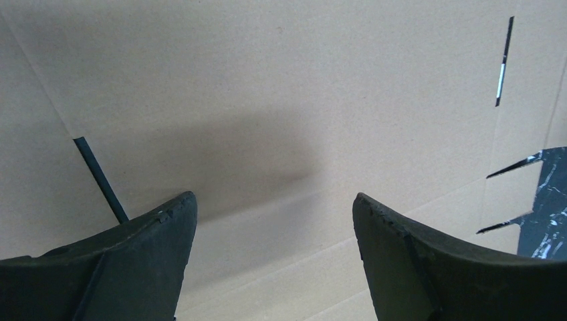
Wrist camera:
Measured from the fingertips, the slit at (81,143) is 4 in away.
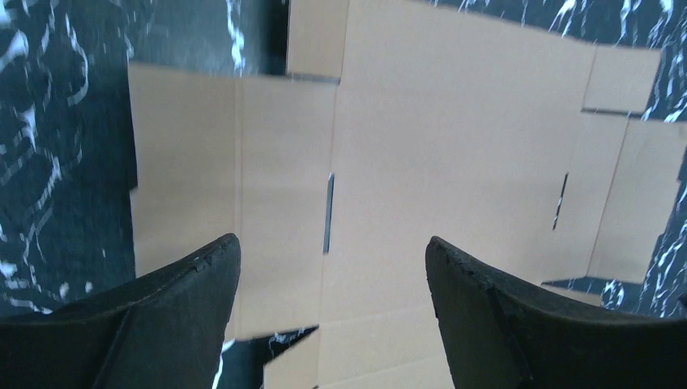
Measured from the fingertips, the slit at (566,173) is 12 in away.
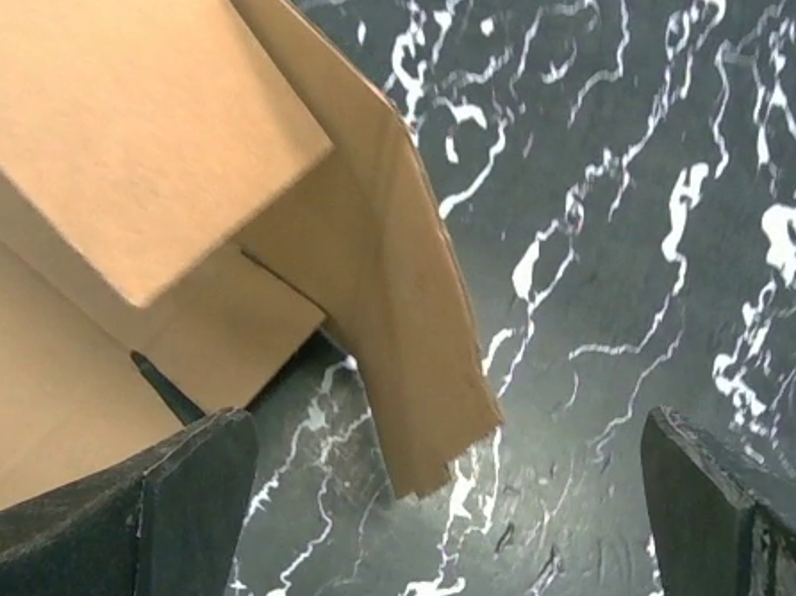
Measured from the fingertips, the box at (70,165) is 3 in away.
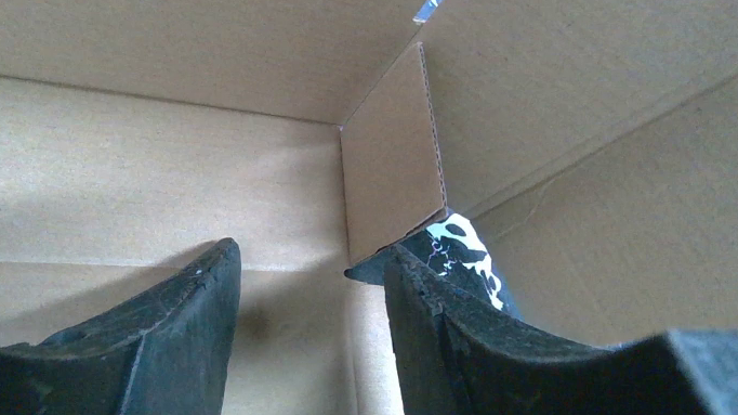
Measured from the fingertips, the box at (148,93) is 3 in away.
